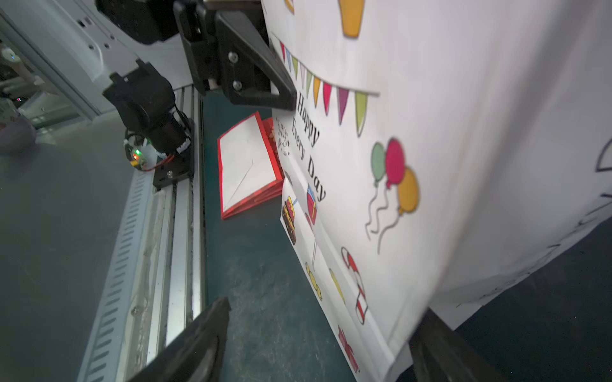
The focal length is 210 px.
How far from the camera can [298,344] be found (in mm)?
222

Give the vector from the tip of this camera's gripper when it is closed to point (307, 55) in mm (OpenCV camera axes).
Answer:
(-4, -113, 14)

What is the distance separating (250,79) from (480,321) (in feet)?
0.992

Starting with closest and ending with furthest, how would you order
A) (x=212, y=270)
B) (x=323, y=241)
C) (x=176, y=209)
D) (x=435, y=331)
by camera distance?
(x=435, y=331) < (x=323, y=241) < (x=212, y=270) < (x=176, y=209)

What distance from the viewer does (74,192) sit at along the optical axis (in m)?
0.416

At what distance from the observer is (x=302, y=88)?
0.423 feet

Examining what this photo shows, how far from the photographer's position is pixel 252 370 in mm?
214

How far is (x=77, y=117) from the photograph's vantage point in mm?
617

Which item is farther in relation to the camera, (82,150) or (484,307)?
(82,150)

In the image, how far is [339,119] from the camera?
9.3 cm

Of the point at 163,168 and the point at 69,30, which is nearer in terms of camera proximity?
the point at 69,30

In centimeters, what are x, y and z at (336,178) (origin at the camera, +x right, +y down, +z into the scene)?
(1.1, -0.4, 10.7)

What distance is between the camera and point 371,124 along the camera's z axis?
0.238ft

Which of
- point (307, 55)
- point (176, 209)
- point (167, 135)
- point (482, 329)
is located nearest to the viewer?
point (307, 55)

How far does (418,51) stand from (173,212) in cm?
40.9

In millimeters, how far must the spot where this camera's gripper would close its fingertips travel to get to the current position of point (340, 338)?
126

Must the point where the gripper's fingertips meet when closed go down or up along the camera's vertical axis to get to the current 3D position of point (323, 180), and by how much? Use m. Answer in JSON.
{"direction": "up", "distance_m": 0.054}

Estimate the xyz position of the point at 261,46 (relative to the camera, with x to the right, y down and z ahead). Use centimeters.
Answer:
(-3.7, -9.4, 15.5)

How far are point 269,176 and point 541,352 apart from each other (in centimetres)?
34.4

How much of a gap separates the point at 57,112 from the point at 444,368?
101.0cm

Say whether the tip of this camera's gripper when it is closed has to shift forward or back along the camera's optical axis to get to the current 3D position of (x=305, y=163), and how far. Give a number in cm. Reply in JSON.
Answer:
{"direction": "forward", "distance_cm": 5.4}

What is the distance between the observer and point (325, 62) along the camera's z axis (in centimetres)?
9.3

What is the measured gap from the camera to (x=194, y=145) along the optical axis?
1.486 ft

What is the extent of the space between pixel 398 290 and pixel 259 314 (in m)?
0.213

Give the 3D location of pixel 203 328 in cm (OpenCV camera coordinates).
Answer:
(-4.1, 5.0, 8.0)

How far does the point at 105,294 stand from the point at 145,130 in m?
0.243

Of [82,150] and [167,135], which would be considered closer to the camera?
[167,135]
